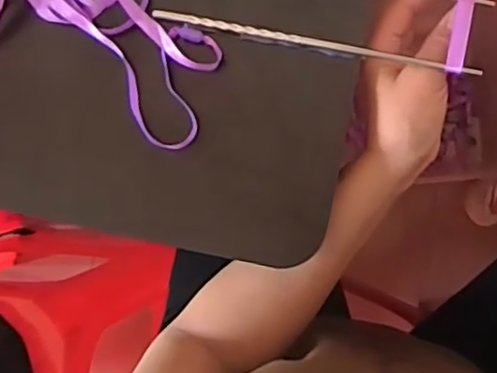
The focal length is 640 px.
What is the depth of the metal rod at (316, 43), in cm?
43.7
